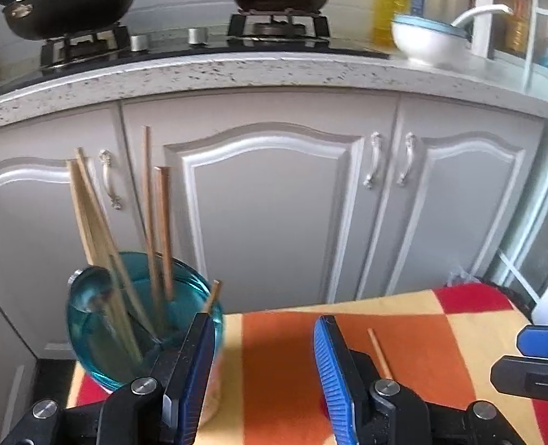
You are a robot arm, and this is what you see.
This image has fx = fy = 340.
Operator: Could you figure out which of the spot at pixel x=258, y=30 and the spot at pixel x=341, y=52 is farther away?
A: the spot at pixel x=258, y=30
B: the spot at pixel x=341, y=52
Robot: A
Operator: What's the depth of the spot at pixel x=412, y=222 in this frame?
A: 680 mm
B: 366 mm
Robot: A
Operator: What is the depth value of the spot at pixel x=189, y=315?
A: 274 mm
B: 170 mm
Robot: A
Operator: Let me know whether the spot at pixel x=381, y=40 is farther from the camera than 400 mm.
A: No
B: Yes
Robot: B
